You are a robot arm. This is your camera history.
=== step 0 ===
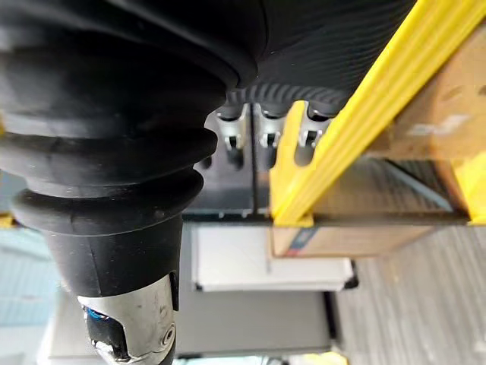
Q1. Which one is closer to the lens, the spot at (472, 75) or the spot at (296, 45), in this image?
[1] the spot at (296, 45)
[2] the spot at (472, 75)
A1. [1] the spot at (296, 45)

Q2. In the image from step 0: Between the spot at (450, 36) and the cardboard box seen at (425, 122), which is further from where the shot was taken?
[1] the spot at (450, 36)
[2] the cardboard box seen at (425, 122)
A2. [2] the cardboard box seen at (425, 122)

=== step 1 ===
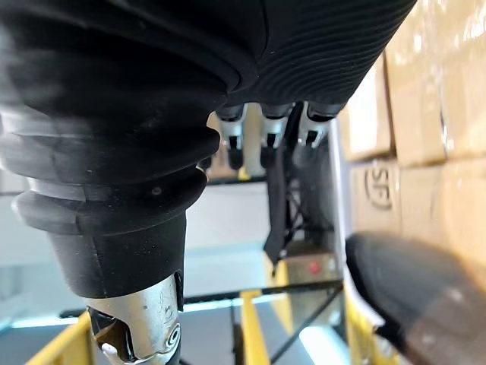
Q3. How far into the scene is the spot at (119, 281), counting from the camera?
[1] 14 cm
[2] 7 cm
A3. [2] 7 cm

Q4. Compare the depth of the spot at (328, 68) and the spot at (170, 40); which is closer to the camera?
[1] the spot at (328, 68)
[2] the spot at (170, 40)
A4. [2] the spot at (170, 40)

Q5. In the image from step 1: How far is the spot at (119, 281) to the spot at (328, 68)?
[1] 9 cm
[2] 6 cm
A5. [1] 9 cm

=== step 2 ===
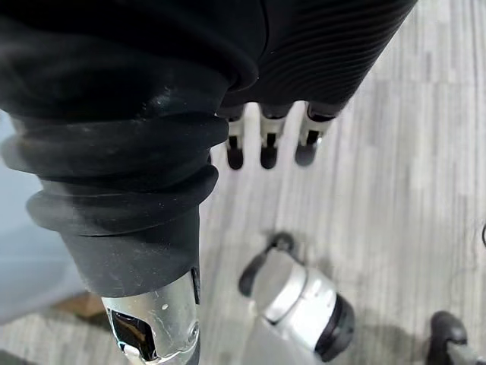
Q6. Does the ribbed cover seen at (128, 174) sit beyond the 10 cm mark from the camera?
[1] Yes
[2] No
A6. [2] No

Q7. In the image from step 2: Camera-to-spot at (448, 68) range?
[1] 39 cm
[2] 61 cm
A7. [2] 61 cm

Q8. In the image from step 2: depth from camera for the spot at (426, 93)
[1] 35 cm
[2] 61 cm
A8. [2] 61 cm

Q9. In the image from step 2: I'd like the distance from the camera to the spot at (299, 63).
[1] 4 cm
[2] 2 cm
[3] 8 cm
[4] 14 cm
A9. [3] 8 cm

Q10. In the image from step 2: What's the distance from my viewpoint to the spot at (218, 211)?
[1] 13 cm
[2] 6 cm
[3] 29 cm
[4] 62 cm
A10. [4] 62 cm

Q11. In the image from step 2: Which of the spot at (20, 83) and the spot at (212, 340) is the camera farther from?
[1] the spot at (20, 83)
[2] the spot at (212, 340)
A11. [2] the spot at (212, 340)

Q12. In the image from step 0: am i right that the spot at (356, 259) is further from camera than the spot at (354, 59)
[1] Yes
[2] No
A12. [1] Yes

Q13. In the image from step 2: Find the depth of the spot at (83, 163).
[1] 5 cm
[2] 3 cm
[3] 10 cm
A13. [1] 5 cm

